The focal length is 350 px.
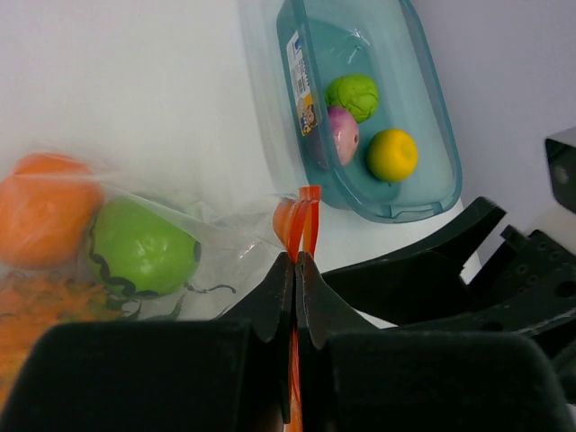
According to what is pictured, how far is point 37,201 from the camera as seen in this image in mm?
223

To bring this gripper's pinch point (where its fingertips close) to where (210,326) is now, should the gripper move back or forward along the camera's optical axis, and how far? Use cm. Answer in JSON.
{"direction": "back", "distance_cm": 11.5}

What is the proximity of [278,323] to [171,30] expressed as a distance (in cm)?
42.0

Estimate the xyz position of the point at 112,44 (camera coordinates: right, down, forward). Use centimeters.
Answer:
(-18.4, -17.6, 35.5)

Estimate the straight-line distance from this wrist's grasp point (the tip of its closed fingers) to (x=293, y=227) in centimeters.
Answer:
2.3

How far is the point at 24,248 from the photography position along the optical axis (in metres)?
0.218

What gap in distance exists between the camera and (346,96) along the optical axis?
1.494 feet

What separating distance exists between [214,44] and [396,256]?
0.350 metres

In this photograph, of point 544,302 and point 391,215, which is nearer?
point 544,302

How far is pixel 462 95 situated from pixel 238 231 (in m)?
0.521

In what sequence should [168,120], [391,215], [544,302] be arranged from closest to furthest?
[544,302] < [168,120] < [391,215]

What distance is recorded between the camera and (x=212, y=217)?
14.37 inches

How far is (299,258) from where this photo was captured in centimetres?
13.4

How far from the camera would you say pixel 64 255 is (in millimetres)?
233

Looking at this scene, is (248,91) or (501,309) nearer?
(501,309)

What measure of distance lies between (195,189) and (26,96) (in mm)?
164

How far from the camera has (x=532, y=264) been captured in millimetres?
178

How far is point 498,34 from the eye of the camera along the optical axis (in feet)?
1.928

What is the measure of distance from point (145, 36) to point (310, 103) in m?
0.193

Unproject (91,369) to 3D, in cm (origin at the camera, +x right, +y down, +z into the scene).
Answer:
(-1.8, 1.4, 3.2)

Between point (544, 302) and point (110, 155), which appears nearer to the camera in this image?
point (544, 302)

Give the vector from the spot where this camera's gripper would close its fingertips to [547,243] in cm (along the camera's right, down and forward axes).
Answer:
(12.8, -0.6, 2.6)

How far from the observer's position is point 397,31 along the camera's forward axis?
55.8 cm

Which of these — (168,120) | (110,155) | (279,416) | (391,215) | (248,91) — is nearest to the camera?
(279,416)

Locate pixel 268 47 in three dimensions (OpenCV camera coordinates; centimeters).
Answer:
(-3.2, -22.8, 47.1)

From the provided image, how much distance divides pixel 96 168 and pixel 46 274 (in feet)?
0.395

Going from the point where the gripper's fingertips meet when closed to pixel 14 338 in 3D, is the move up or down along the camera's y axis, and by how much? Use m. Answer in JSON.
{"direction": "down", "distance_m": 0.056}
